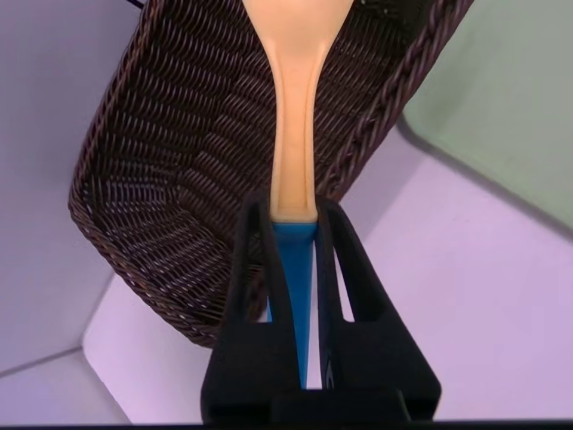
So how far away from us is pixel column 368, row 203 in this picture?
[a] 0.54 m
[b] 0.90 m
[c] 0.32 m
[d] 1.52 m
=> [c] 0.32 m
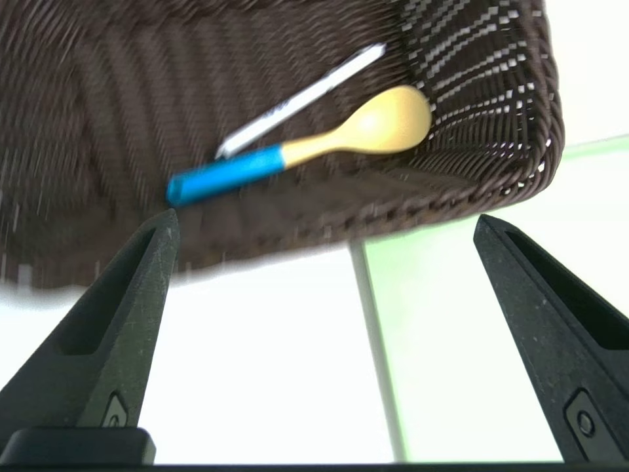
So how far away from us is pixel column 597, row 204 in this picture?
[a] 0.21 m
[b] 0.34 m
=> [b] 0.34 m
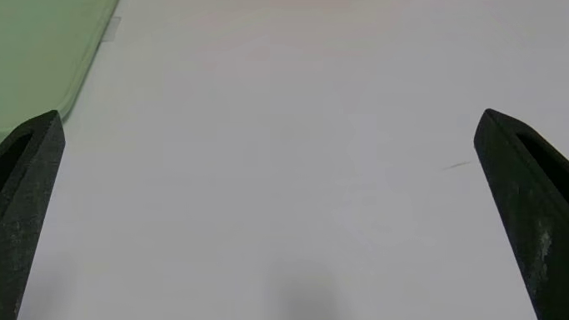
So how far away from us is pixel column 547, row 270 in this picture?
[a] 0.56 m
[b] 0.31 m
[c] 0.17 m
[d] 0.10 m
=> [d] 0.10 m
